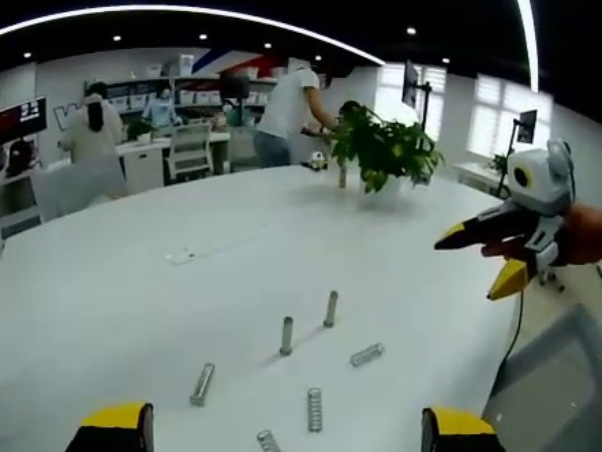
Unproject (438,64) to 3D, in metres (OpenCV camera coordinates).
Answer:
(2.865, -3.555, 4.954)

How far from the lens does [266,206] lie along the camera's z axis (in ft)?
2.864

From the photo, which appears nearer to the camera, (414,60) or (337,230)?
(337,230)

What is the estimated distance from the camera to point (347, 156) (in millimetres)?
938

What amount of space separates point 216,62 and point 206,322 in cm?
636.2

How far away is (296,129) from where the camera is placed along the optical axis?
5.752 feet

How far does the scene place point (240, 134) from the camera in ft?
8.955

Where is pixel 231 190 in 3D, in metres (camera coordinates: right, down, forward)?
(-0.252, -0.134, 1.032)

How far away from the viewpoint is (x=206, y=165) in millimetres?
3082

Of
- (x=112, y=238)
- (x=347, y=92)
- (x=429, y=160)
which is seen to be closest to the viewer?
(x=112, y=238)

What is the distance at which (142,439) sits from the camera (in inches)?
2.48

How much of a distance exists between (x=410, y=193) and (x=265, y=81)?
525.7 centimetres

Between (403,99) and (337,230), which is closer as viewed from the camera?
(337,230)

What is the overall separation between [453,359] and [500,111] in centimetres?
591.6

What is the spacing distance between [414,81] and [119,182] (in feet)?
7.175

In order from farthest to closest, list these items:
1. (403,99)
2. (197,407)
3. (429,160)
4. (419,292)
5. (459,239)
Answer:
(403,99) > (429,160) > (419,292) > (459,239) > (197,407)

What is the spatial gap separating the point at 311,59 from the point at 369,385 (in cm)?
760.8

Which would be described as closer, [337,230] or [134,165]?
[337,230]

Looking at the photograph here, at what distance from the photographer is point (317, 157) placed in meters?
1.502

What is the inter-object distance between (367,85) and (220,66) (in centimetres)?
323.3

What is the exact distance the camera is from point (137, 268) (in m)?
0.507

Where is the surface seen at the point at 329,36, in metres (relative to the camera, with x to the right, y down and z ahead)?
(0.570, -3.802, 4.811)

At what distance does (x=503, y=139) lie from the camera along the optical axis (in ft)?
14.325
